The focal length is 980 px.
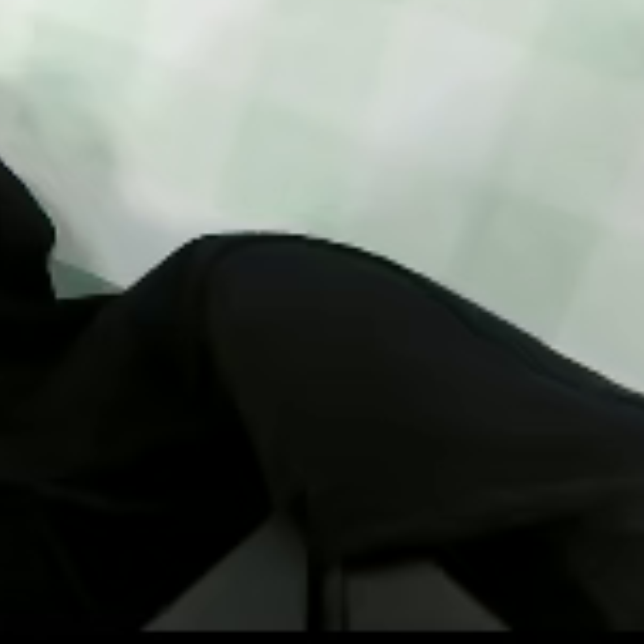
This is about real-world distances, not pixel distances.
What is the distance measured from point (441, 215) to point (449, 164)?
0.052 feet

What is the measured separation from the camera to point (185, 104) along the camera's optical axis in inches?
12.27

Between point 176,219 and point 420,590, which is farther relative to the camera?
point 176,219

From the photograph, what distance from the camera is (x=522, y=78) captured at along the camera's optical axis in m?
0.278

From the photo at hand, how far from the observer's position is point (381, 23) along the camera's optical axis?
0.285m

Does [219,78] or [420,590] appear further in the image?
[219,78]

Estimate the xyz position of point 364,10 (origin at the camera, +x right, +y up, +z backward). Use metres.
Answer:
(0.012, 0.091, -0.285)

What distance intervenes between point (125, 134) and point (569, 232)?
14.5 centimetres

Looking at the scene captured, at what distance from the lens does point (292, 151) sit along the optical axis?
1.005ft

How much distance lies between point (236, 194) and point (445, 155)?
6.9 cm

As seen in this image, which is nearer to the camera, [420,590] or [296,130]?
[420,590]

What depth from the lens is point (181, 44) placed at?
305mm

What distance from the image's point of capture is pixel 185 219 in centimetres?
32.5

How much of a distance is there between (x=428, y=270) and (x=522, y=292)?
0.029 metres

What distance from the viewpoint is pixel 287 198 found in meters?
0.312

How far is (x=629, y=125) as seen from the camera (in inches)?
10.79

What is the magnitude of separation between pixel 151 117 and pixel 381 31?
8.1 centimetres

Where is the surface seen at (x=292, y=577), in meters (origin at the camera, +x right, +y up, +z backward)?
(-0.005, -0.039, -0.148)

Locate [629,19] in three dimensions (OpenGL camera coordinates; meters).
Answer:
(0.083, 0.082, -0.266)

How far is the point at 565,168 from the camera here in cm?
28.3
